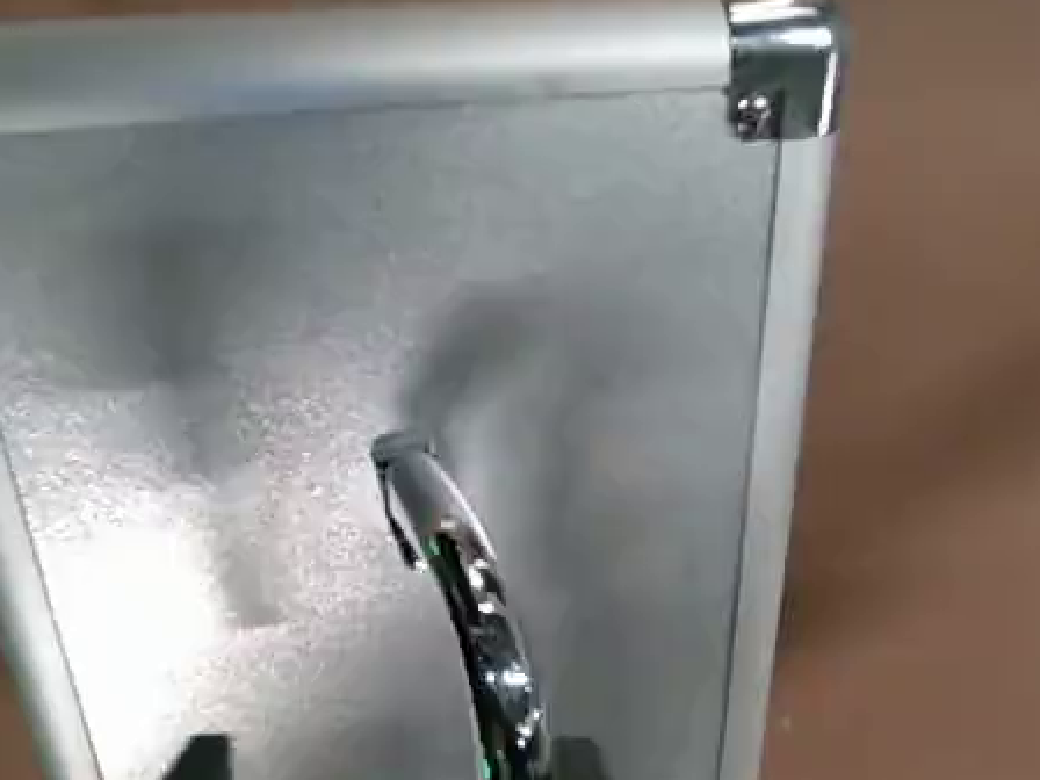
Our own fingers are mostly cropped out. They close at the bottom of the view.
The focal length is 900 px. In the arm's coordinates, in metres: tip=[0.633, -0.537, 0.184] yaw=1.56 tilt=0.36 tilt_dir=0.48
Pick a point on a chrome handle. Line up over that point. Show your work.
Chrome handle: pixel (432, 523)
Spot straight below the gripper: (384, 693)
Offset right in the image ≈ 0.006 m
Offset up in the image ≈ 0.048 m
Image right, in the arm's axes = (cos(yaw), sin(yaw)) = (cos(1.56), sin(1.56)) = (0.011, 1.000)
Image up, in the arm's axes = (-sin(yaw), cos(yaw)) = (-1.000, 0.011)
Move = offset right · image right + offset up · image up = 0.006 · (0.011, 1.000) + 0.048 · (-1.000, 0.011) = (-0.048, 0.007) m
New position = tip + move = (0.633, -0.537) + (-0.048, 0.007) = (0.585, -0.530) m
Length of the move = √((-0.048)² + 0.007²) = 0.049 m
Lined up before the move (within 0.02 m)? 0.049 ≥ 0.02, so no
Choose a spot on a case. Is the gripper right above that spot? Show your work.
Case: pixel (191, 256)
Spot straight below the gripper: (384, 693)
Offset right in the image ≈ -0.027 m
Offset up in the image ≈ 0.085 m
Image right, in the arm's axes = (cos(yaw), sin(yaw)) = (cos(1.56), sin(1.56)) = (0.011, 1.000)
Image up, in the arm's axes = (-sin(yaw), cos(yaw)) = (-1.000, 0.011)
Move = offset right · image right + offset up · image up = -0.027 · (0.011, 1.000) + 0.085 · (-1.000, 0.011) = (-0.085, -0.026) m
New position = tip + move = (0.633, -0.537) + (-0.085, -0.026) = (0.548, -0.563) m
Length of the move = √((-0.085)² + (-0.026)²) = 0.089 m
Lined up (within 0.02 m)? 0.089 ≥ 0.02, so no
